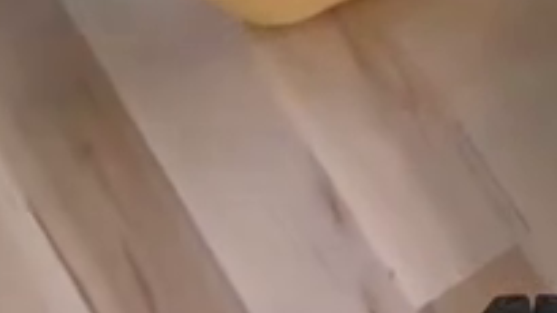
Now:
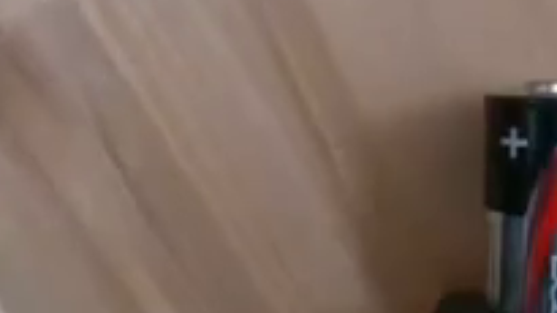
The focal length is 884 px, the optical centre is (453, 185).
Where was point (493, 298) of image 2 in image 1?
on the gripper
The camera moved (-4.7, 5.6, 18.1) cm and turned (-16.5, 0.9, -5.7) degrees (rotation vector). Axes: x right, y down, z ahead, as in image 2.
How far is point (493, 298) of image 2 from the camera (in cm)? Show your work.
Match in image 1: it moves with the camera, so can't triangulate
Estimated depth ~ 9.7 cm
